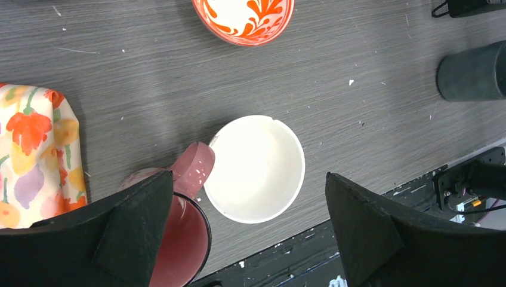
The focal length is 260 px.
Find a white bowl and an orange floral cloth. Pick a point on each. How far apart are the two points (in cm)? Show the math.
White bowl: pixel (253, 183), depth ≈ 31.8 cm
Orange floral cloth: pixel (43, 189), depth ≈ 22.7 cm
Gap in the image plane ≈ 18.8 cm
Depth gap = 31.8 - 22.7 = 9.1 cm
Straight-line distance = sqrt(gap in the image plane^2 + depth gap^2) = sqrt(18.8^2 + 9.1^2) = 20.9 cm
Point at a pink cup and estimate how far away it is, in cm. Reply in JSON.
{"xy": [185, 247], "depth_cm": 22.9}
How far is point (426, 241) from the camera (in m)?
0.063
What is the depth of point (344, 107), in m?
0.384
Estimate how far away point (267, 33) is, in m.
0.284
